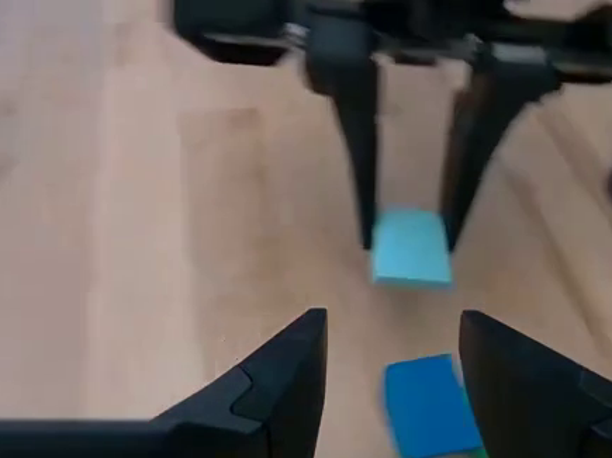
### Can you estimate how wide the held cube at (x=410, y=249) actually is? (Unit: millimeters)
30 millimeters

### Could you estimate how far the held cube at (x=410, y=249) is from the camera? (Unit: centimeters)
18.0 centimeters

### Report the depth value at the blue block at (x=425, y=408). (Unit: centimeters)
17.9 centimeters

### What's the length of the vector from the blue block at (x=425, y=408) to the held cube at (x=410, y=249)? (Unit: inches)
2.5 inches

